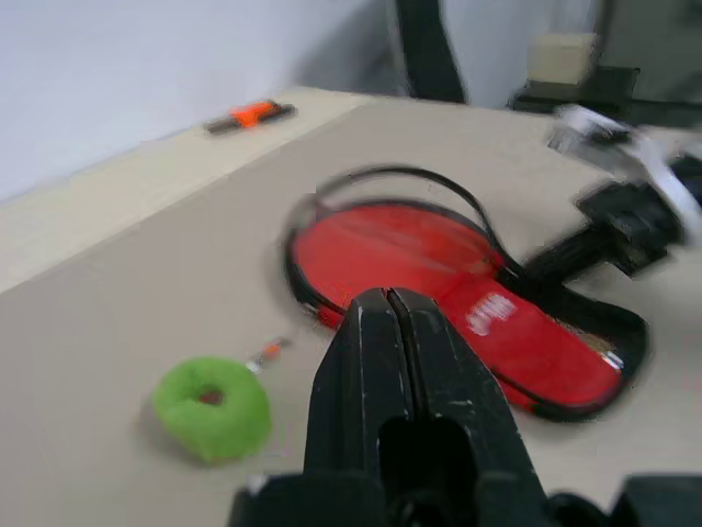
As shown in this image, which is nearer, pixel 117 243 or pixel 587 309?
pixel 587 309

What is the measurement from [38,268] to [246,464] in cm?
30.6

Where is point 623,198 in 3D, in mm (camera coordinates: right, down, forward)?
(165, -41, 254)

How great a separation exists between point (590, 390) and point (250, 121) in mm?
641

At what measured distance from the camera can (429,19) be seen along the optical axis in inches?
36.98

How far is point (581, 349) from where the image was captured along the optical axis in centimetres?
24.6

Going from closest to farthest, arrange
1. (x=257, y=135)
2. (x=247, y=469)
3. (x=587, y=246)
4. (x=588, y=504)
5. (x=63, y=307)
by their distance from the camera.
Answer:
(x=588, y=504) → (x=247, y=469) → (x=587, y=246) → (x=63, y=307) → (x=257, y=135)

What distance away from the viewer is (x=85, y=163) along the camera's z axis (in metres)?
0.581

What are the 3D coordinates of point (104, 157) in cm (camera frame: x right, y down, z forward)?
(-33.8, -15.3, 60.0)

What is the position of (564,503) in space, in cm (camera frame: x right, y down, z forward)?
(2.8, 3.0, 5.5)

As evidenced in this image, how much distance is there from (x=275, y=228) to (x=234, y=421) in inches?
8.77

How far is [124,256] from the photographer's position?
402mm

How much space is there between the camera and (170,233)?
430 millimetres

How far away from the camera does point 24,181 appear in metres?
0.525

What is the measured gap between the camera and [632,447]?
220 mm

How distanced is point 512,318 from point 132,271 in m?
0.314

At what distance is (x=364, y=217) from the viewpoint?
403 mm

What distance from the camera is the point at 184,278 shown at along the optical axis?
1.192ft

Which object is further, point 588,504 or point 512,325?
point 512,325

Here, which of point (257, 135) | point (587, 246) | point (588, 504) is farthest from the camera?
point (257, 135)

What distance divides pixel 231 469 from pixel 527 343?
178 mm

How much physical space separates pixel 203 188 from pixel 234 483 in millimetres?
374

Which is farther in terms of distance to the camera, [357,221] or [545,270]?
[357,221]
